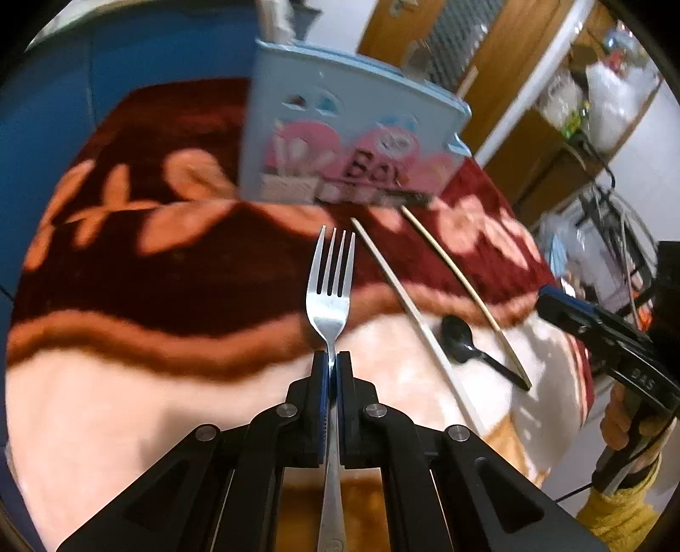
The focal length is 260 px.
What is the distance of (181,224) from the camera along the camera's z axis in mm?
148

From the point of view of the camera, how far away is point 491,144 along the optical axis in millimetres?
1138

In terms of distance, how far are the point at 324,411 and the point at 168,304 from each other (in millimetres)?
102

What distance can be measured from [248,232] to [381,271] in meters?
0.091

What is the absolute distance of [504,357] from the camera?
17.2 cm

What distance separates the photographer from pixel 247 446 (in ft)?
0.201

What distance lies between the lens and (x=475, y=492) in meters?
0.042

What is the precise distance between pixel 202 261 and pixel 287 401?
9.9cm

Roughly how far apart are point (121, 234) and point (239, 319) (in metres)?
0.107

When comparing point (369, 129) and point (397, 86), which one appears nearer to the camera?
point (397, 86)

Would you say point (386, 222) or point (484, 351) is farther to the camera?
point (386, 222)

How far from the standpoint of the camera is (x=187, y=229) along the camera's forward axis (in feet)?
0.484

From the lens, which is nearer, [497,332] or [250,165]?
[250,165]

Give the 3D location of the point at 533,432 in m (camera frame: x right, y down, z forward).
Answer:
(0.164, 0.117, 0.146)

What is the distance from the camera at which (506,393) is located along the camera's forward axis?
15.7 centimetres

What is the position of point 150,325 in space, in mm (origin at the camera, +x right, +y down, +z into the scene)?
(-98, 18, 115)

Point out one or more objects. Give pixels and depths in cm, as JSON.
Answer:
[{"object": "metal fork", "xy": [329, 311], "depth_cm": 13.8}, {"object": "light blue utensil box", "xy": [340, 140], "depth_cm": 15.0}, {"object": "black plastic spoon", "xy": [460, 339], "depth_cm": 15.8}]

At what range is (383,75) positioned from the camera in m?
0.112
